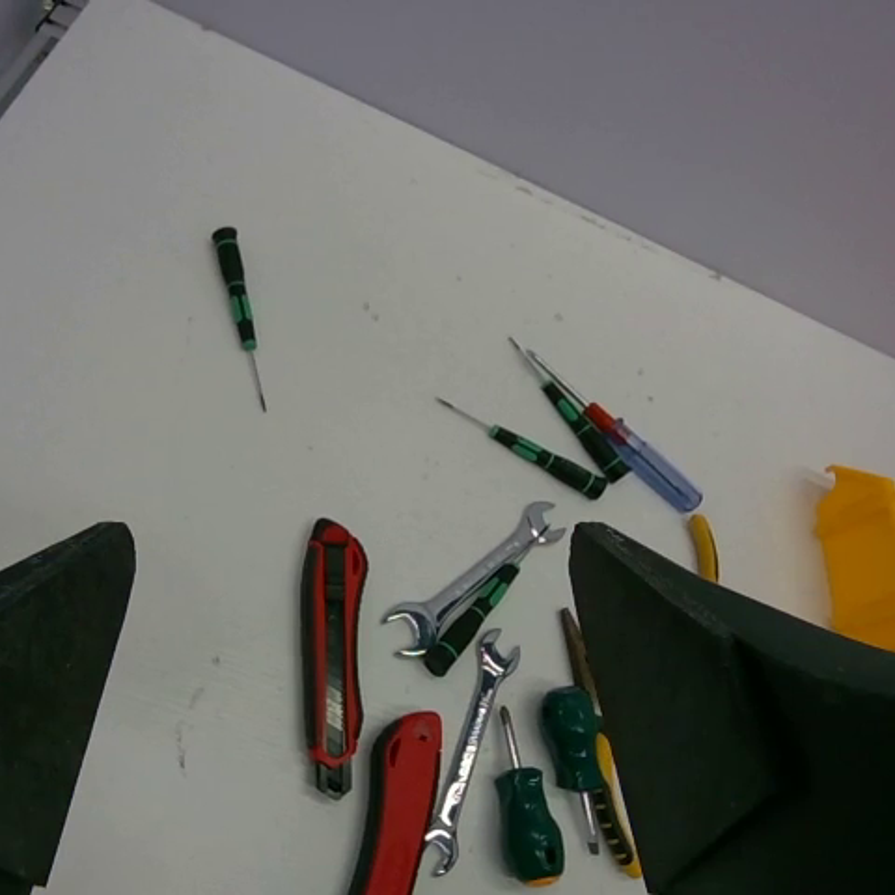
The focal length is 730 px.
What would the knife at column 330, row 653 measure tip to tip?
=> Approx. 15.5 centimeters
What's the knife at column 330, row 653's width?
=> Approx. 3.1 centimeters
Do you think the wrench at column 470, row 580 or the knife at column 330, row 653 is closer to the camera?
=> The knife
